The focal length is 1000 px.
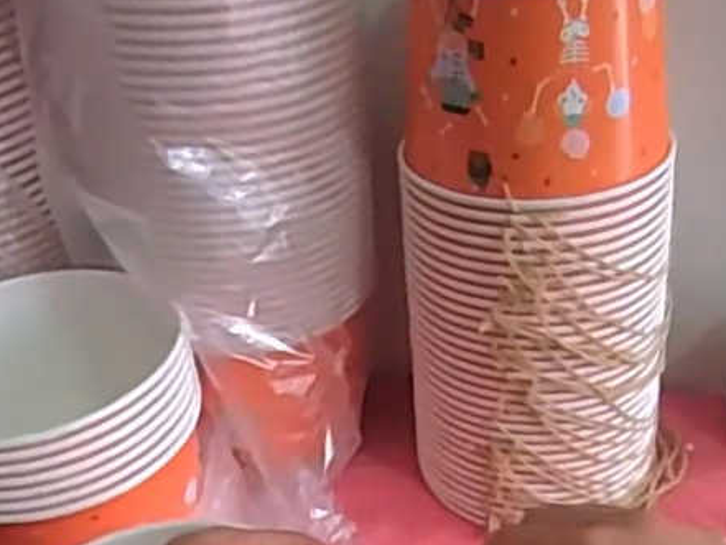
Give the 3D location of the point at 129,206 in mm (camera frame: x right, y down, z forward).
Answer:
(-119, -33, 530)

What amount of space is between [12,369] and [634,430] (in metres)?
0.387

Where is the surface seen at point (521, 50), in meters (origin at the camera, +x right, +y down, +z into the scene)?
(0.080, -0.110, 0.502)

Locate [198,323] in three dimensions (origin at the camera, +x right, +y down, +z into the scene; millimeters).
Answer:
(-89, 29, 555)

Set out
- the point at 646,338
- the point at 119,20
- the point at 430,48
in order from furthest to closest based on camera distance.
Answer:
1. the point at 646,338
2. the point at 430,48
3. the point at 119,20

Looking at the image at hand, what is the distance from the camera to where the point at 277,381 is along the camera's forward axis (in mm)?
570

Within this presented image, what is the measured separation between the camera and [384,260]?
25.37 inches

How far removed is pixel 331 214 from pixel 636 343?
7.84 inches

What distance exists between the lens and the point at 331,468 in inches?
24.78

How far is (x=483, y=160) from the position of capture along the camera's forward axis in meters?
0.528

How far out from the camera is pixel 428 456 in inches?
26.90

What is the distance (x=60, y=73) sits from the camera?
1.711 feet

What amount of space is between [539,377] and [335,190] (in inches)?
6.41

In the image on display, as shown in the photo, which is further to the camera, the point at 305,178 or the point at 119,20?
the point at 305,178

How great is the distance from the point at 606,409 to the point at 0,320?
36.6 cm

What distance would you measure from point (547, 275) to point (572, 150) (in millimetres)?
70

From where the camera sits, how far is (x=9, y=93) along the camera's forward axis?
0.610m

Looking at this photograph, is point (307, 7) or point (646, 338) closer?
point (307, 7)

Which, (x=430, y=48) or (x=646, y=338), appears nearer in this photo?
(x=430, y=48)

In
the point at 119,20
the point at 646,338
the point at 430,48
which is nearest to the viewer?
the point at 119,20

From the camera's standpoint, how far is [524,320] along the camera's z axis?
1.826 feet

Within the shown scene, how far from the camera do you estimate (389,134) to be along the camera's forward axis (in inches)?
24.48

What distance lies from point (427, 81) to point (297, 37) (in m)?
0.073
